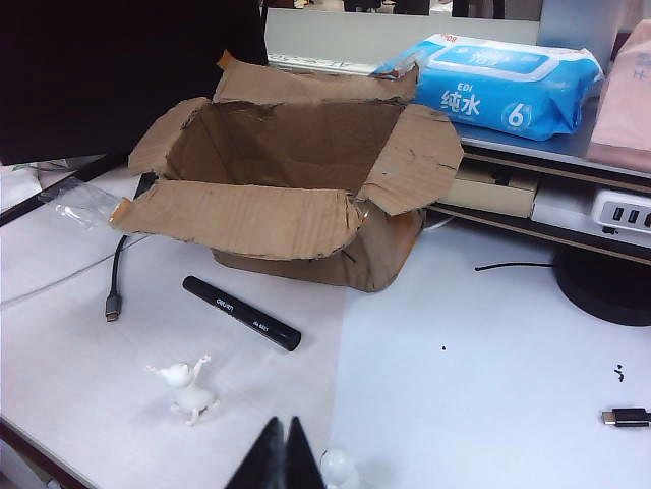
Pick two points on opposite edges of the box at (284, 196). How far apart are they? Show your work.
Real span ≈ 19.6 cm
Opposite edges: (271, 273), (306, 73)
Span in pixels = sqrt((306 - 271)^2 + (273 - 73)^2) = 203 px
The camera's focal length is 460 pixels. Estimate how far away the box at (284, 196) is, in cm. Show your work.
Depth = focal length * real span / span in pixels = 460 * 19.6 / 203 = 44.4 cm
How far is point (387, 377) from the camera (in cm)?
36.3
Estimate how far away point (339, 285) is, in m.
0.449
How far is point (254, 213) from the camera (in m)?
0.345
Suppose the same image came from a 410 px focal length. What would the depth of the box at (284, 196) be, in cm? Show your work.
Depth = focal length * real span / span in pixels = 410 * 19.6 / 203 = 39.6 cm
